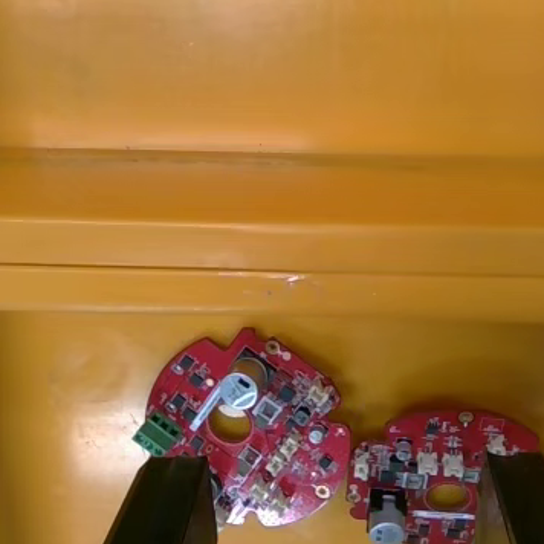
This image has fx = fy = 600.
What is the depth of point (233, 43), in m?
0.22
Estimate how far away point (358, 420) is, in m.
0.27
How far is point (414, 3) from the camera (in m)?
0.22
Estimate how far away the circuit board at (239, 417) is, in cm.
26.1
